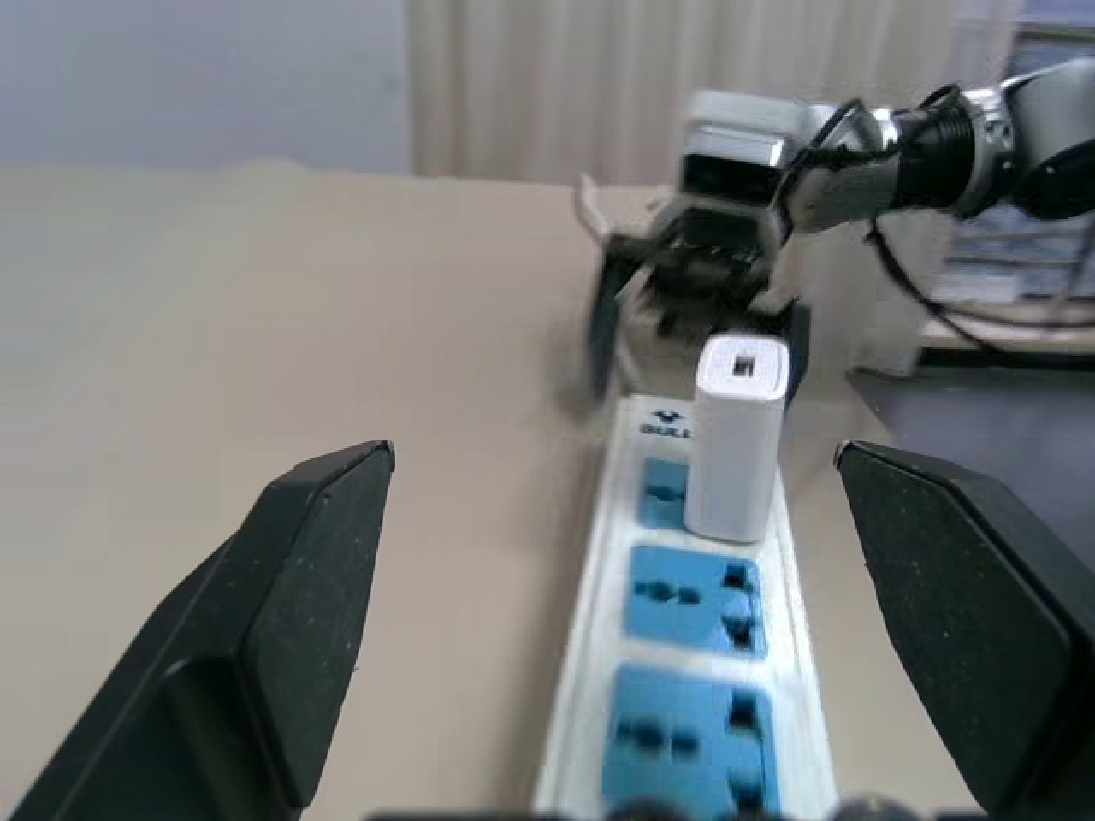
Estimate the white charger at <739, 438>'s real width, not how big it looks in the image. Report lengths in centimetres.
2.3 cm.

Please tell me how long the white charger at <739, 438> is.
A) 6.7 cm B) 11.8 cm
A

How far back from the lens is the white charger at <739, 438>?
A) 10.5 cm B) 3.2 cm C) 18.8 cm D) 5.8 cm
C

